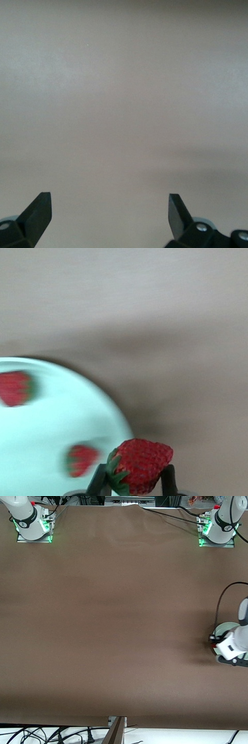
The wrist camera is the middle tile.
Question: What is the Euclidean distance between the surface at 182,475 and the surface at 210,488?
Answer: 1.5 inches

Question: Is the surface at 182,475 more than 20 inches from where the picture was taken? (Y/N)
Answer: N

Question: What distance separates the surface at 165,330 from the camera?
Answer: 9.3 inches

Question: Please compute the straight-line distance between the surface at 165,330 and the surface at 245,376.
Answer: 3.7 inches

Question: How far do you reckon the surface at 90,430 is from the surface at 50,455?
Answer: 1.9 inches

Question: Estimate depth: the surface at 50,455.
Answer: 10.3 inches

